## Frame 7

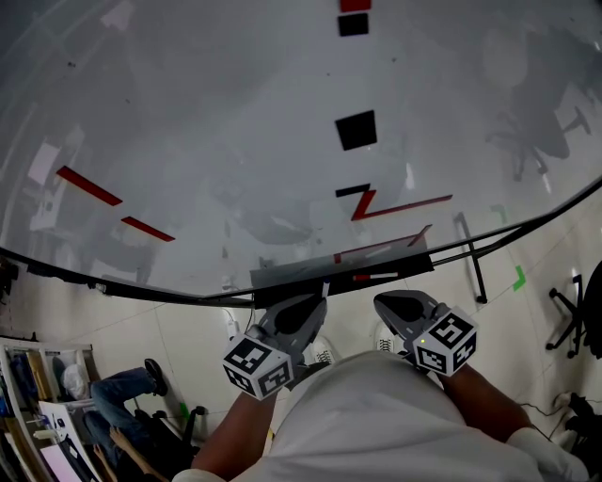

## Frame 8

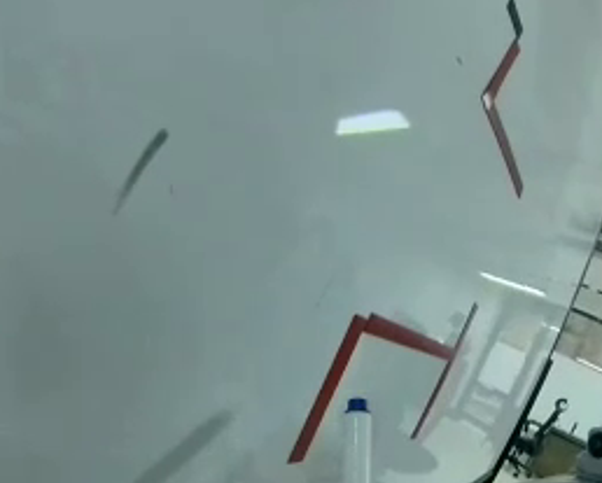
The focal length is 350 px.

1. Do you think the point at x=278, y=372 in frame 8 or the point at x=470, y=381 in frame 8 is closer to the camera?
the point at x=278, y=372 in frame 8
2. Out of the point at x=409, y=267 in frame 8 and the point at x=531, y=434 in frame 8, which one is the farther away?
the point at x=531, y=434 in frame 8
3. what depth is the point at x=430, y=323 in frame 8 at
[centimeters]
20.8 centimeters
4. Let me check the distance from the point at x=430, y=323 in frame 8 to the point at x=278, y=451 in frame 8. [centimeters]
12.3 centimeters
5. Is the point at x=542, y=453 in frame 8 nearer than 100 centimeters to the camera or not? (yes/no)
no
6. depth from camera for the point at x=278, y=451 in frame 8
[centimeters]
14.2 centimeters
